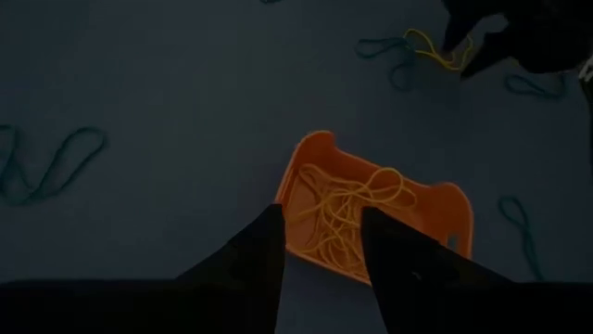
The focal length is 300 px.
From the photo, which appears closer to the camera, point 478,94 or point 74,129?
point 74,129

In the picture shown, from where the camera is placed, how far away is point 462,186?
32.3cm

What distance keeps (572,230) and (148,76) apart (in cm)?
48.3

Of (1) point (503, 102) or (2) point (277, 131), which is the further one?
(1) point (503, 102)

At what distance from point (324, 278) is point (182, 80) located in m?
0.24

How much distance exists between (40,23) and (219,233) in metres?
0.28

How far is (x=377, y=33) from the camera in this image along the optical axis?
0.39m

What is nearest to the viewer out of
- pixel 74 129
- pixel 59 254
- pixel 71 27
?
pixel 59 254

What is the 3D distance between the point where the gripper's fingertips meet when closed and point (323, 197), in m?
0.17

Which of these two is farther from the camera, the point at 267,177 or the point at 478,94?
the point at 478,94

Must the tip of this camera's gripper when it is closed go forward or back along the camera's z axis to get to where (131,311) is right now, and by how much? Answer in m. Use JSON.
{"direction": "back", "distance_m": 0.074}

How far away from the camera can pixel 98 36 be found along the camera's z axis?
0.31 metres

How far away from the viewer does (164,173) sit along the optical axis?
267 mm

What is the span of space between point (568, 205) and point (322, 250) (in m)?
0.30

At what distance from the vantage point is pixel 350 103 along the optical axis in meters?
0.34

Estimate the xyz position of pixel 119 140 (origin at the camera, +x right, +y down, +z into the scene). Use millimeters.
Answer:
(-162, -27, 271)

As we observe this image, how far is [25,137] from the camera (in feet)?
0.84

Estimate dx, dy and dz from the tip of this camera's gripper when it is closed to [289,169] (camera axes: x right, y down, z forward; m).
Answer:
(-0.017, -0.020, 0.118)

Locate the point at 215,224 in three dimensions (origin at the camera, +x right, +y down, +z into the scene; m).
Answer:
(-0.072, 0.047, 0.259)

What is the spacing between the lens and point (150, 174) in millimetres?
264

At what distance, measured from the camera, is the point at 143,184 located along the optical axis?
0.853ft

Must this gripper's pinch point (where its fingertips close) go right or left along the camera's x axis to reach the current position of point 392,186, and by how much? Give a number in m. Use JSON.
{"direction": "right", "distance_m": 0.075}

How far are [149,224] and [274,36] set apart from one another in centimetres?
24.6

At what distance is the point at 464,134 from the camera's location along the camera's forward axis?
0.35 meters

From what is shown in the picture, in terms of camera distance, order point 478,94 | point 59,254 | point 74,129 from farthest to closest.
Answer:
point 478,94, point 74,129, point 59,254

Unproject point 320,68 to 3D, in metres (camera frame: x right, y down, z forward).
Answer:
(0.025, -0.118, 0.346)

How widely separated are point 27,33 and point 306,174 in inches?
12.09
